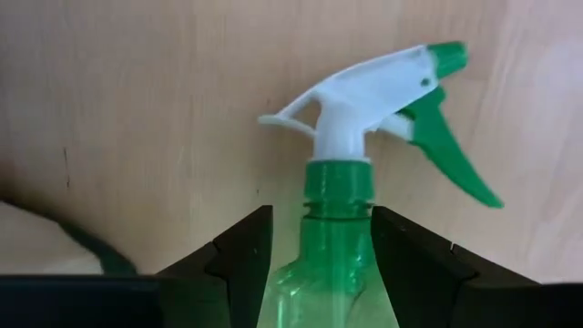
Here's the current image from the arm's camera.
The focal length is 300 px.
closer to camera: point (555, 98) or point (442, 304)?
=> Point (442, 304) is in front.
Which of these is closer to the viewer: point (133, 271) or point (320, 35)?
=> Point (320, 35), I think.
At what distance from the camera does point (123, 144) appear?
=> Close to 152 mm.
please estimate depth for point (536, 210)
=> Around 158 mm.
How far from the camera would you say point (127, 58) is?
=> Close to 142 mm.
